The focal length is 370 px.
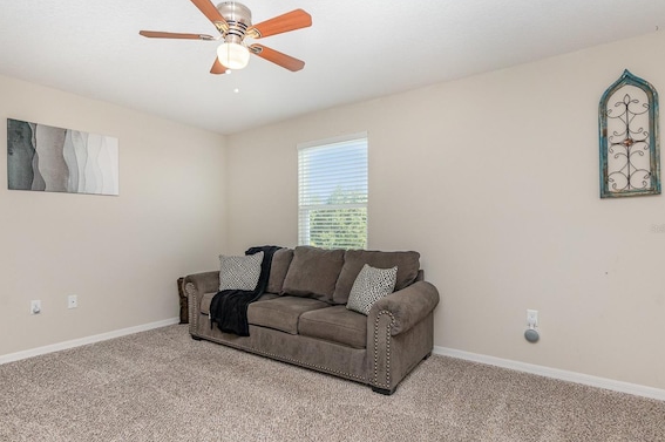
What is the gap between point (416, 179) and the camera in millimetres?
3504

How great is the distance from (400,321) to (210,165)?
11.3ft

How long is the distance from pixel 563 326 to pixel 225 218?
157 inches

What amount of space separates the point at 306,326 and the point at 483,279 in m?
1.54

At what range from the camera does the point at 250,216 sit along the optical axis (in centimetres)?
478

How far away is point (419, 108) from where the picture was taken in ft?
11.5

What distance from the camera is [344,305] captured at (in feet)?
10.6

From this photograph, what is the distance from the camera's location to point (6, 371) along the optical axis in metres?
2.78

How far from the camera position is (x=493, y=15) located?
2.33m

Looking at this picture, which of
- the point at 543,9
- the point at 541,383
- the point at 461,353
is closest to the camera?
the point at 543,9

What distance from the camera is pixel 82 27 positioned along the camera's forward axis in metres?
2.33

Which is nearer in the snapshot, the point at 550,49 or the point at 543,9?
the point at 543,9

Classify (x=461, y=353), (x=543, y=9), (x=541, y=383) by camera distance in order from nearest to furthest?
1. (x=543, y=9)
2. (x=541, y=383)
3. (x=461, y=353)

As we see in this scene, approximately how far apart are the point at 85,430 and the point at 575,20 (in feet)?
12.4

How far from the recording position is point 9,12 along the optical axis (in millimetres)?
2154

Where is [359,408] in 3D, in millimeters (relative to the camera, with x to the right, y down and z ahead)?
(166, 1180, 2307)

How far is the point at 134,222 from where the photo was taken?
3962mm

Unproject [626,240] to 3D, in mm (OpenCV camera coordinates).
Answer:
(2022, 140, 2637)

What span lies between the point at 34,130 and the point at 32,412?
2.37 meters

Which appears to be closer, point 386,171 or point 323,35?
point 323,35

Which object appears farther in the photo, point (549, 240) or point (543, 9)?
point (549, 240)

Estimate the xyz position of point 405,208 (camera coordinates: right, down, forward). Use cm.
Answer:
(69, -12, 356)

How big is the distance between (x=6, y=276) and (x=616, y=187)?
480 centimetres
